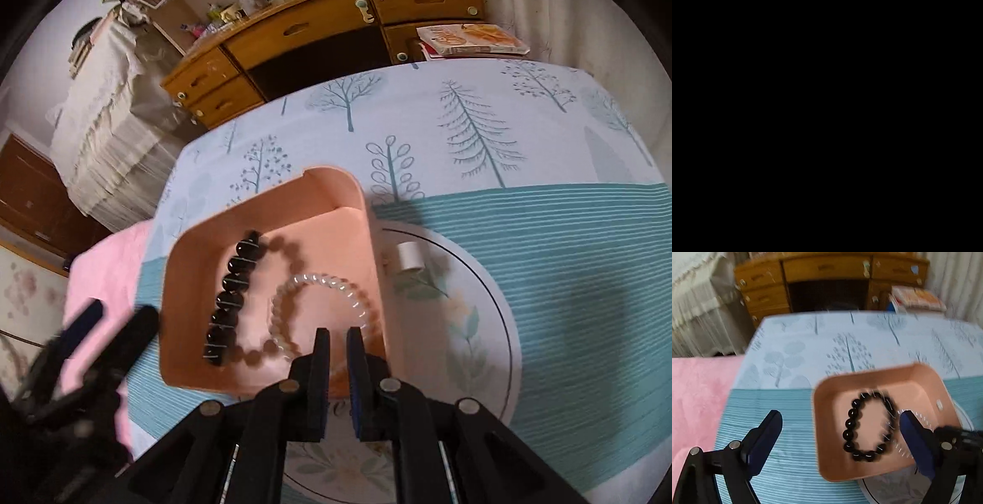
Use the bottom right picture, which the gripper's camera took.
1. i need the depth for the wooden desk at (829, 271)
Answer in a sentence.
The camera is separated from the wooden desk at (829, 271) by 729 millimeters.
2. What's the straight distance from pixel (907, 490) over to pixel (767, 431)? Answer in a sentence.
Going straight from pixel (907, 490) to pixel (767, 431) covers 183 millimeters.
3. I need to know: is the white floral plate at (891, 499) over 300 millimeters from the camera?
No.
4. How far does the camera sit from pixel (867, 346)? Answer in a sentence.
The camera's distance to pixel (867, 346) comes out to 290 millimeters.
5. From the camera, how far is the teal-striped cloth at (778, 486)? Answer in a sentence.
Seen from the camera, the teal-striped cloth at (778, 486) lies at a depth of 166 millimeters.
